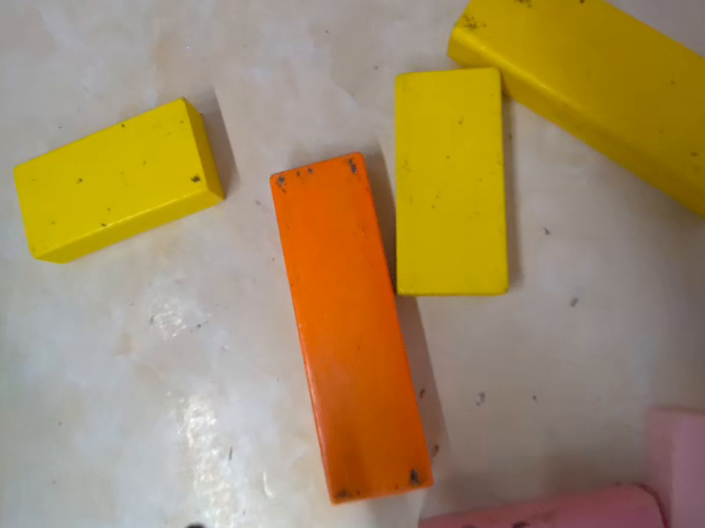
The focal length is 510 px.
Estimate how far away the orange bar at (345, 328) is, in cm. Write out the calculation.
True size ≈ 2.9 cm
Endpoints: (300, 337), (397, 319)
Apparent size = √((397 - 300)² + (337 - 319)²) = 99 px
Distance = focal length × true size / apparent size = 510 × 2.9 / 99 = 14.9 cm
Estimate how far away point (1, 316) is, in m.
0.179
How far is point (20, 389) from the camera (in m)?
0.175
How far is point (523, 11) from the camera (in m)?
0.149
